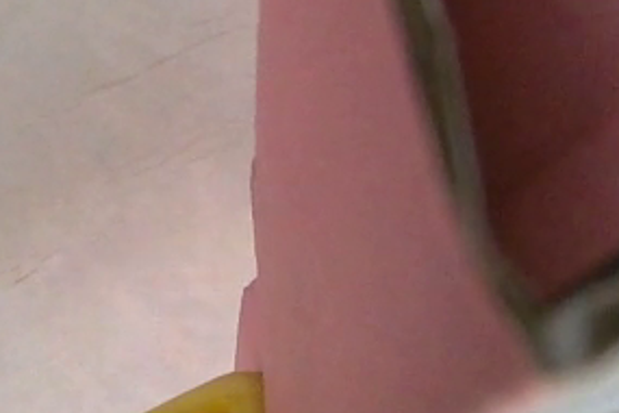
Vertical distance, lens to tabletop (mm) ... 281
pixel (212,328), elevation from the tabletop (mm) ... 0
